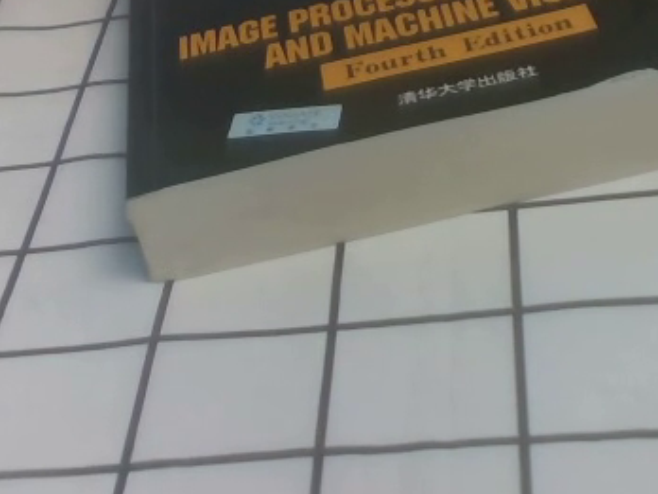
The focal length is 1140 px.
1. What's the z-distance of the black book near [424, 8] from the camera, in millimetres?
It's about 338 mm away.
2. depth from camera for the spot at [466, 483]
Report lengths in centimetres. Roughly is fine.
Looks like 26 cm.
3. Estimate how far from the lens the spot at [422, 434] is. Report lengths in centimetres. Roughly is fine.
Around 27 cm.
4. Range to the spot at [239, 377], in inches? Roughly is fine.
The spot at [239, 377] sits about 12 in away.
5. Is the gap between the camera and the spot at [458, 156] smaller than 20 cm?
nope
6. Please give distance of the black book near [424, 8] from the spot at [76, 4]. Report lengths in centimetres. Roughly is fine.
Looks like 16 cm.
